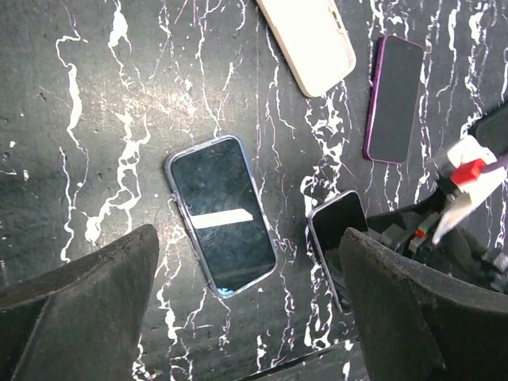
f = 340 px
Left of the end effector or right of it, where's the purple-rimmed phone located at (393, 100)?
Right.
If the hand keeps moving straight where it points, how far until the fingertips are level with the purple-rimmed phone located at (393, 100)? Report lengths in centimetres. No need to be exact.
About 27cm.
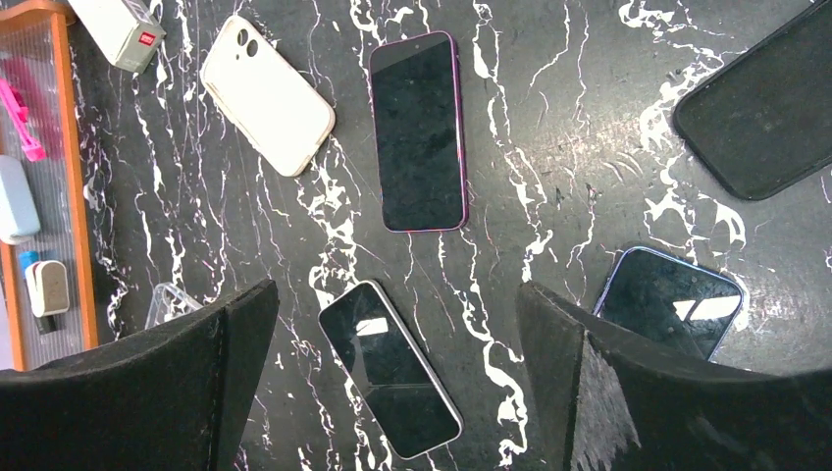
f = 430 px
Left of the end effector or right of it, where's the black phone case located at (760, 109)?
Right.
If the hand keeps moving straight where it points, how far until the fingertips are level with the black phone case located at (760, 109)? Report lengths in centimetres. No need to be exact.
About 13cm.
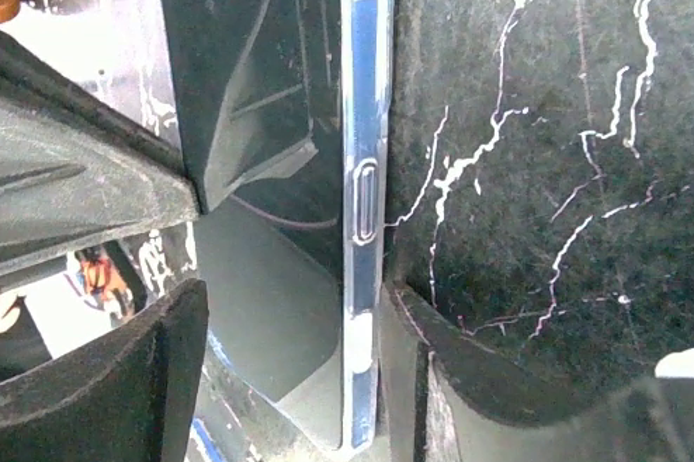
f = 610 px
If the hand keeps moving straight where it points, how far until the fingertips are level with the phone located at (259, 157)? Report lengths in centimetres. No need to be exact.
About 3cm.
